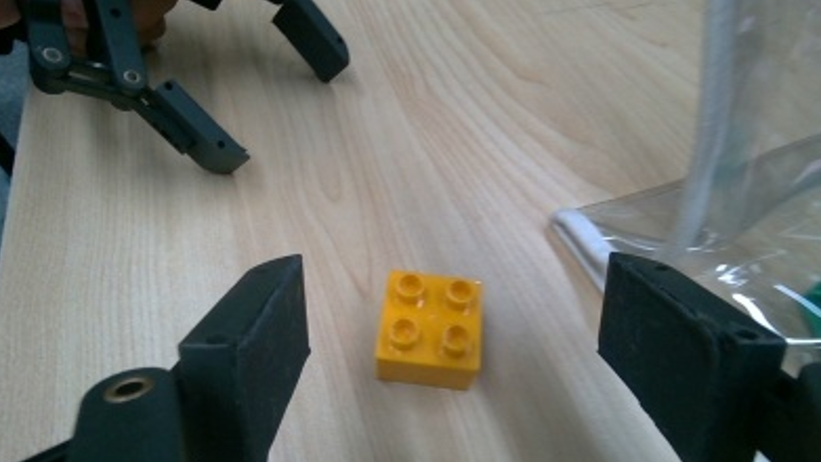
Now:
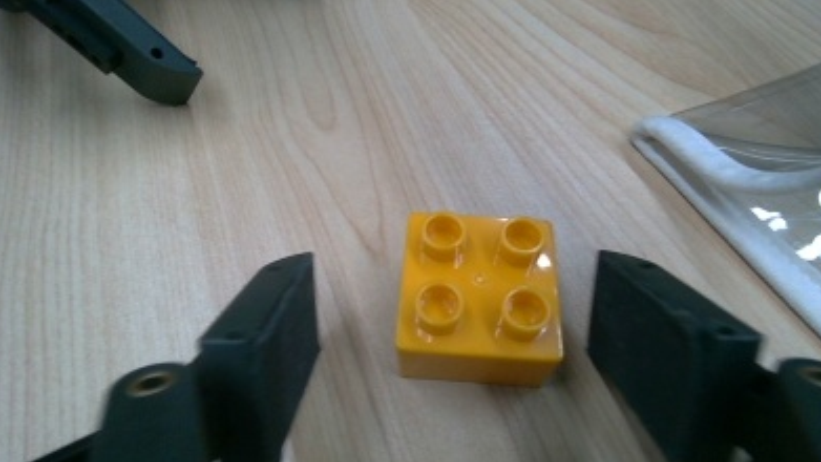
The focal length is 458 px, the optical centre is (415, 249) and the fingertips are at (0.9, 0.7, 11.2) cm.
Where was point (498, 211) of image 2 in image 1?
[453, 268]
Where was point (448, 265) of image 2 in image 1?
[412, 306]
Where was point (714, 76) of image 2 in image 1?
[617, 179]
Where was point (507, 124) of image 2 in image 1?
[464, 206]
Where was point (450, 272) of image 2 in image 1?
[413, 311]
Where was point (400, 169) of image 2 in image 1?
[385, 234]
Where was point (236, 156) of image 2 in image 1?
[268, 216]
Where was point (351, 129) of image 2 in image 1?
[352, 201]
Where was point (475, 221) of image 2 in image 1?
[431, 279]
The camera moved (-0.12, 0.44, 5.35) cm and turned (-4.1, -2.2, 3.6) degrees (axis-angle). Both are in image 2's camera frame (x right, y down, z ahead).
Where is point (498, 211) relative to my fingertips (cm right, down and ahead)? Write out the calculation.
In image 1: (453, 268)
Lens distortion: small
Without the rotation = (453, 268) rotated by (4.1, 2.2, -3.6) degrees = (471, 232)
Shift in x = 471 - 498 = -27 px
Pixels from centre = 471 - 415 = 56 px
Depth = (focal length * move right - pixels from centre * move ahead) / shift = (458 * (-0.12) - 56 * 5.35) / (-27) = (-54.96 - 299.6) / (-27) = -354.56 / (-27) = 13.1 cm
Right of the camera = (x - centre x) * depth / focal length = (498 - 415) * 13.1 / 458 = 2.4 cm
Down from the camera = (y - centre y) * depth / focal length = (211 - 249) * 13.1 / 458 = -1.1 cm
Offset = (right, down, depth) - fingertips = (2.4, -1.1, 13.1) - (0.9, 0.7, 11.2) = (1.5, -1.8, 1.9) cm
Between the fingers? no
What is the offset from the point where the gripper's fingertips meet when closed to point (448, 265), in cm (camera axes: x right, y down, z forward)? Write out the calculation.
In image 1: (412, 306)
Lens distortion: small
Without the rotation = (412, 306) rotated by (4.1, 2.2, -3.6) degrees = (432, 273)
Shift in x = 432 - 448 = -16 px
Pixels from centre = 432 - 415 = 17 px
Depth = (focal length * move right - pixels from centre * move ahead) / shift = (458 * (-0.12) - 17 * 5.35) / (-16) = (-54.96 - 90.95) / (-16) = -145.91 / (-16) = 9.1 cm
Right of the camera = (x - centre x) * depth / focal length = (448 - 415) * 9.1 / 458 = 0.7 cm
Down from the camera = (y - centre y) * depth / focal length = (265 - 249) * 9.1 / 458 = 0.3 cm
Offset = (right, down, depth) - fingertips = (0.7, 0.3, 9.1) - (0.9, 0.7, 11.2) = (-0.2, -0.4, -2.1) cm
Between the fingers? yes
